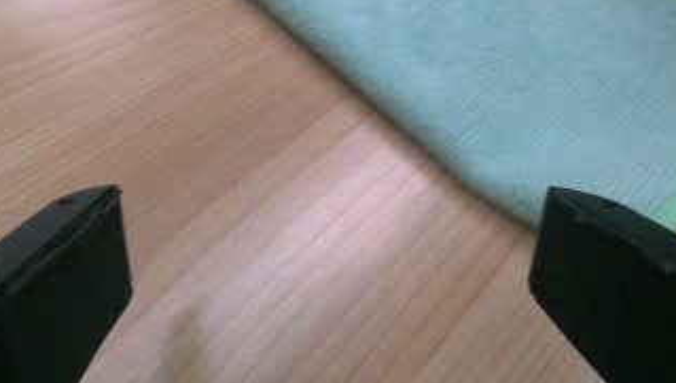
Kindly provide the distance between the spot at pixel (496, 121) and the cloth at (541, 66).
3.7 cm
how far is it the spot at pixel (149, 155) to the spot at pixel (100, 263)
7.3 cm
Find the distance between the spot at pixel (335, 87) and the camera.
16.8 cm
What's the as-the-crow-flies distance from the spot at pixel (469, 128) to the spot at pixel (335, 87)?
4.8 cm
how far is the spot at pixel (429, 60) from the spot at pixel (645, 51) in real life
8.7 cm
